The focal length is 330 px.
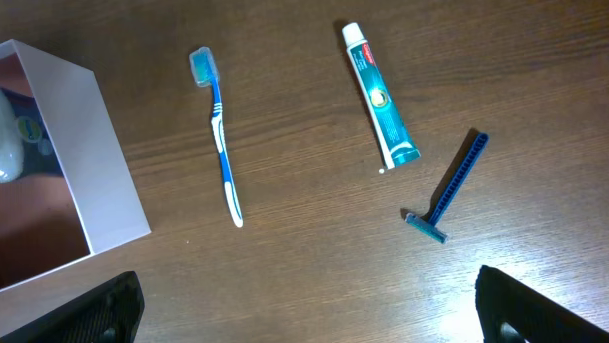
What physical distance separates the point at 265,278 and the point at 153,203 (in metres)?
0.15

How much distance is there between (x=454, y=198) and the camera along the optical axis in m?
0.33

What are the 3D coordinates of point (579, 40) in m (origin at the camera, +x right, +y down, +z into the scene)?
(0.271, -0.129, 0.323)

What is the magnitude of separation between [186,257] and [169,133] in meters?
0.14

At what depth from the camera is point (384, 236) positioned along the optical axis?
0.34 meters

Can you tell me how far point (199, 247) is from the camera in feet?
1.15

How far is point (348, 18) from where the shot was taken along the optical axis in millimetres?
336

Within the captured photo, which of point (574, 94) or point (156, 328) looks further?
point (156, 328)

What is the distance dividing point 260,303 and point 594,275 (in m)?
0.34

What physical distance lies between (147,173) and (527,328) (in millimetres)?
358

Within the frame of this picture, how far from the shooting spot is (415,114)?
334 mm

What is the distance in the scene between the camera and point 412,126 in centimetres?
33.4

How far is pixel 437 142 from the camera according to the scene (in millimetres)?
333

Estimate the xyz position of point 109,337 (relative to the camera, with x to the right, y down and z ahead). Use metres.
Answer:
(-0.050, 0.043, 0.082)

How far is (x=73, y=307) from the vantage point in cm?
7.0

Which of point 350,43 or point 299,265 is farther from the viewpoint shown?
point 299,265

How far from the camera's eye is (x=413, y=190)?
0.34 meters

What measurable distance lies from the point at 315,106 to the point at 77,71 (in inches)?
9.79

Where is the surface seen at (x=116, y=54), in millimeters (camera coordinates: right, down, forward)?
(-208, -130, 352)

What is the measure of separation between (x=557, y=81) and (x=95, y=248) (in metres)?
0.46
